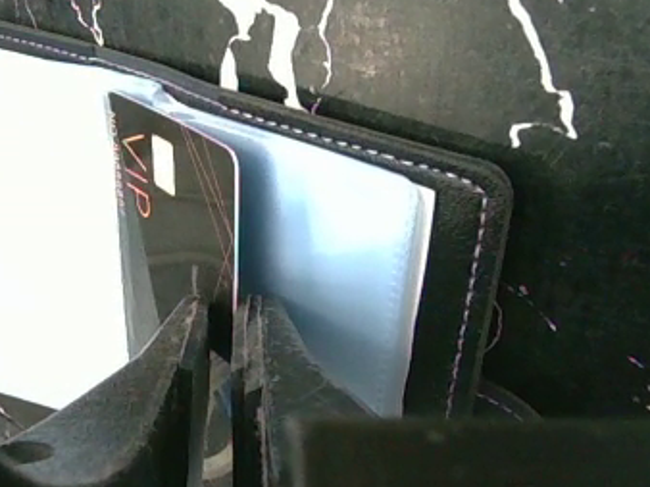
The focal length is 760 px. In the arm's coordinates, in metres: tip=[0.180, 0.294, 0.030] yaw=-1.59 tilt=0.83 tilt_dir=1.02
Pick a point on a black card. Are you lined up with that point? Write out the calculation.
Black card: pixel (177, 178)
Where the gripper would land if lowered straight down: (225, 310)
Error right in the picture ≈ -0.014 m
Error up in the picture ≈ 0.023 m
Picture right, in the arm's axes = (cos(yaw), sin(yaw)) = (cos(-1.59), sin(-1.59)) = (-0.019, -1.000)
Picture up, in the arm's axes = (-sin(yaw), cos(yaw)) = (1.000, -0.019)
Move = error right × picture right + error up × picture up = -0.014 × (-0.019, -1.000) + 0.023 × (1.000, -0.019) = (0.023, 0.014) m
Target = tip + move = (0.180, 0.294) + (0.023, 0.014) = (0.203, 0.308) m
Length of the move = √(0.023² + 0.014²) = 0.027 m
Lined up (within 0.02 m)? 0.027 ≥ 0.02, so no
